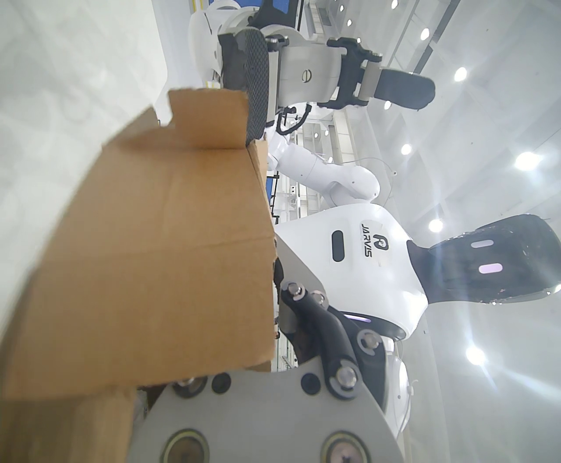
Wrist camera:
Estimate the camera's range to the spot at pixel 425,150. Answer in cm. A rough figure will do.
355 centimeters

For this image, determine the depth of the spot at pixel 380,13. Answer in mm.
4267 millimeters

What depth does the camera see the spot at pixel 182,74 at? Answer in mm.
2027 millimeters

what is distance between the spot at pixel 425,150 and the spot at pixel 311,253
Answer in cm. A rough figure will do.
438 centimeters

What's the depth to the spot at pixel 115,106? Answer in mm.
373 millimeters

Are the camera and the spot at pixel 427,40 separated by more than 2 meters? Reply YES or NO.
YES

